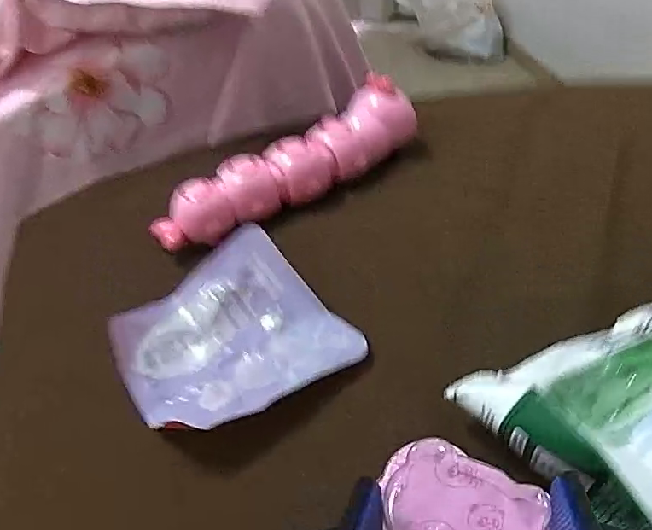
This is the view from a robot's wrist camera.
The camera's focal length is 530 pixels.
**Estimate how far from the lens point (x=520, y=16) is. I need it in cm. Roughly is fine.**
148 centimeters.

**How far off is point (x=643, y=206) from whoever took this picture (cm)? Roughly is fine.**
24 centimeters.

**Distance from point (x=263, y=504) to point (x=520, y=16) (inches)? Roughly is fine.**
67 inches.

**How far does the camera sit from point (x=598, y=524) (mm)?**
78 millimeters.

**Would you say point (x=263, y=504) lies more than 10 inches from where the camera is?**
No.

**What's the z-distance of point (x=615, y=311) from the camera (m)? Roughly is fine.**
0.18 meters.

